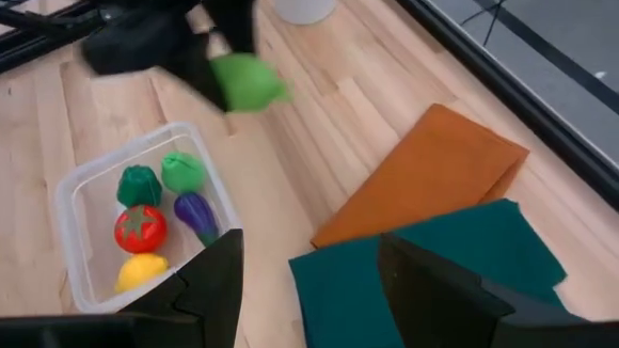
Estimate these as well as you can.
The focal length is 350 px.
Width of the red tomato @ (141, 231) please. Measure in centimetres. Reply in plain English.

The red tomato @ (141, 231) is roughly 5.4 cm across.

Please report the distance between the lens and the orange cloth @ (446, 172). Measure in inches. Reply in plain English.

Seen from the camera, the orange cloth @ (446, 172) lies at a depth of 15.0 in.

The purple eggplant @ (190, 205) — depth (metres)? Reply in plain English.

Along the camera's viewing axis, the purple eggplant @ (190, 205) is 0.382 m out.

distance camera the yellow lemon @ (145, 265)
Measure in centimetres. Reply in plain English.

The yellow lemon @ (145, 265) sits 35.3 cm from the camera.

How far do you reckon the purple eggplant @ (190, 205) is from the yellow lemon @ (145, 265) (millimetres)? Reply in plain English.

Measured point to point, the purple eggplant @ (190, 205) and the yellow lemon @ (145, 265) are 77 mm apart.

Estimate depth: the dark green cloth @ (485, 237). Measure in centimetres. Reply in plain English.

From the viewpoint of this photo, the dark green cloth @ (485, 237) is 33.3 cm away.

